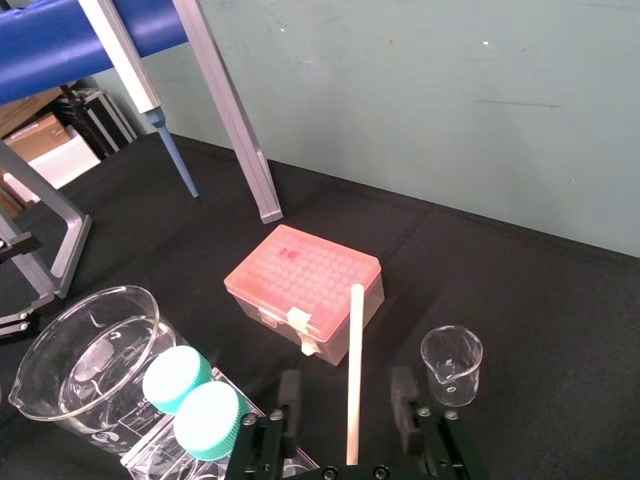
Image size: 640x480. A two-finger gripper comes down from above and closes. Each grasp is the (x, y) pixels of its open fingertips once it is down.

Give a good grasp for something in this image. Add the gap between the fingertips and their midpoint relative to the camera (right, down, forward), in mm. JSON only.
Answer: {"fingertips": [[408, 368], [498, 373]], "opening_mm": 61, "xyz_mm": [91, 88, 278]}

